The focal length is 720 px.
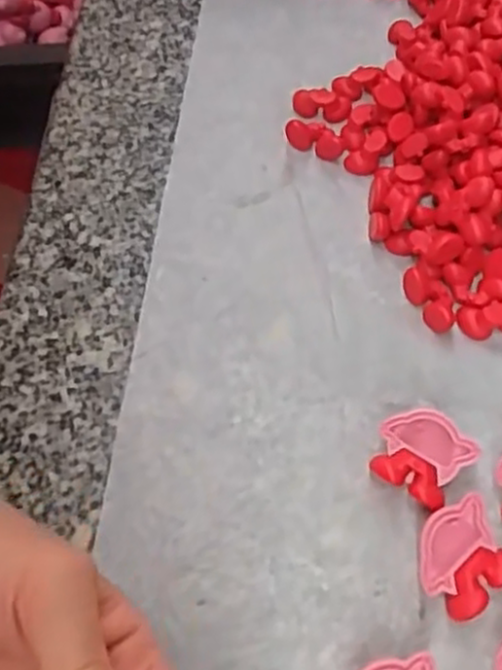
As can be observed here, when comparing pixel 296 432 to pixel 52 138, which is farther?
pixel 52 138

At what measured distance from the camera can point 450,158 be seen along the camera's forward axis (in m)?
0.337

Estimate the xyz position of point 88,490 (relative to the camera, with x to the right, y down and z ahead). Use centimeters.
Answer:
(-6.4, 5.9, 31.3)

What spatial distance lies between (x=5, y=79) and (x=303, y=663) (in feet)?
1.529

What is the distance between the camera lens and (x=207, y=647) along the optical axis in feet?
0.955

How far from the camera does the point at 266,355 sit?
32.8cm

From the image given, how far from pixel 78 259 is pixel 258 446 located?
0.122m

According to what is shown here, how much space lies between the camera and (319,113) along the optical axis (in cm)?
36.9

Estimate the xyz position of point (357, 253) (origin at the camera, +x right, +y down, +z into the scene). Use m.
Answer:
(0.052, -0.040, 0.346)

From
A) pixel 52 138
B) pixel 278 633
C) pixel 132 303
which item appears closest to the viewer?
pixel 278 633

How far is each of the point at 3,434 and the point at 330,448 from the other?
135mm

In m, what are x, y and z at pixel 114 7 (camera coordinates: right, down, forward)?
(-0.083, -0.195, 0.408)

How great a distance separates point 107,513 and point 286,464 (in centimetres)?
7.3

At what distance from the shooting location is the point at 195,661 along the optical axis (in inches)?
11.40

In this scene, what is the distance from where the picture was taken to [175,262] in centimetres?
34.6

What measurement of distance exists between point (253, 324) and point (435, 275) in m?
0.087

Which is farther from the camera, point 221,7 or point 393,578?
point 221,7

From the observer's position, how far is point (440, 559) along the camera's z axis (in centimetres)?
28.7

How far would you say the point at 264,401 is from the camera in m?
0.321

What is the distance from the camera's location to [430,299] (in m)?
0.331

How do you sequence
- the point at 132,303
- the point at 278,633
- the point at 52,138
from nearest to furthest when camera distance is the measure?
1. the point at 278,633
2. the point at 132,303
3. the point at 52,138

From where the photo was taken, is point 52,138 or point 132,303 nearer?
point 132,303

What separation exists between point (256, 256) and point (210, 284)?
0.084ft
